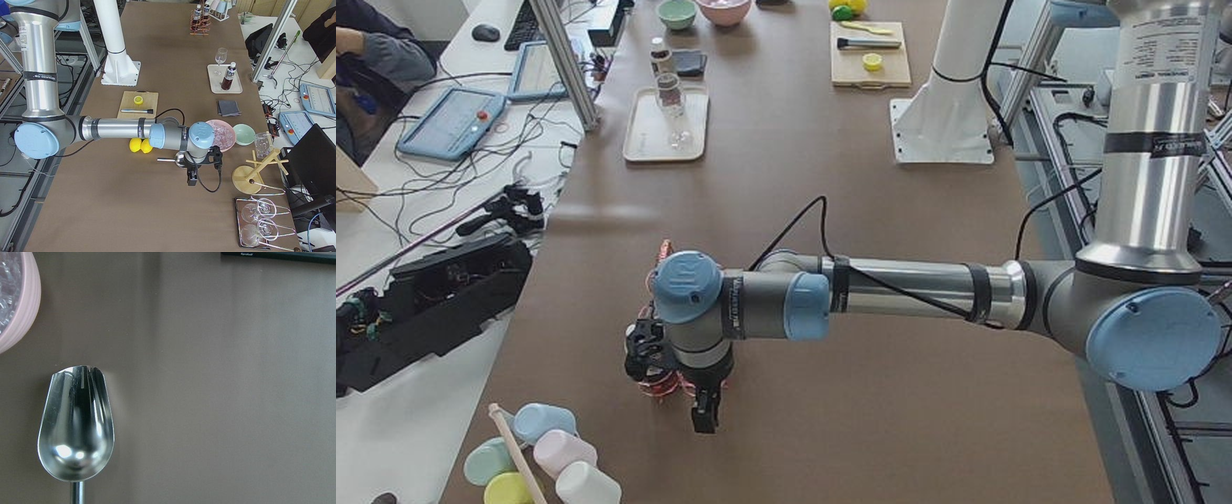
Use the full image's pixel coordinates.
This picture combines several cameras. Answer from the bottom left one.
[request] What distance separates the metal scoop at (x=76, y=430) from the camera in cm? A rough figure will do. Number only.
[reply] 32
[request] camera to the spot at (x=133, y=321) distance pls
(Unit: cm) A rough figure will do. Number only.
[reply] 34
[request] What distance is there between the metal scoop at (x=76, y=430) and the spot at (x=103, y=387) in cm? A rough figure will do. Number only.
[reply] 7
